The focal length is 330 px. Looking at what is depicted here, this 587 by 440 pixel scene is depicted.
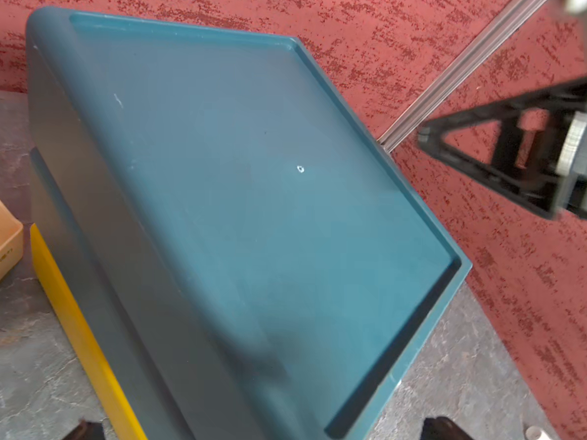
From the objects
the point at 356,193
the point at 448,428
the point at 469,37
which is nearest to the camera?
the point at 448,428

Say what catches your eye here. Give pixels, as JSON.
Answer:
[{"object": "yellow strip", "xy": [101, 364]}]

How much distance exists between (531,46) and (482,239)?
1.137 ft

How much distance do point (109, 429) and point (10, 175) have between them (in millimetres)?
246

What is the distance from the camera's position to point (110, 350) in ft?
0.619

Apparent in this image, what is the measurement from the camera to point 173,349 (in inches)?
5.16

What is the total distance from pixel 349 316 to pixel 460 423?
0.462 metres

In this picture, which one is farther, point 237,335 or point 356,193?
point 356,193

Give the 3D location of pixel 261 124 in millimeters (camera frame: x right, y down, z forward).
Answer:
(-19, -50, 192)

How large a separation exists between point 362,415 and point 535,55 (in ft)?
2.558

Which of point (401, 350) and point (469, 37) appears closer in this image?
point (401, 350)

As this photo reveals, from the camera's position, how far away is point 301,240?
161mm

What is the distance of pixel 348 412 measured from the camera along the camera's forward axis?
0.400 feet

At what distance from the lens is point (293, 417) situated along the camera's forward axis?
0.350 ft

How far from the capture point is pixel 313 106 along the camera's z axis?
0.236 metres

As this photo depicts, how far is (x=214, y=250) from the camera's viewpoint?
5.07 inches

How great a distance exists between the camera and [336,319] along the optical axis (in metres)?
0.147

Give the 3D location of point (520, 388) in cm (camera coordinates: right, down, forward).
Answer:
(40.8, 28.9, 62.4)
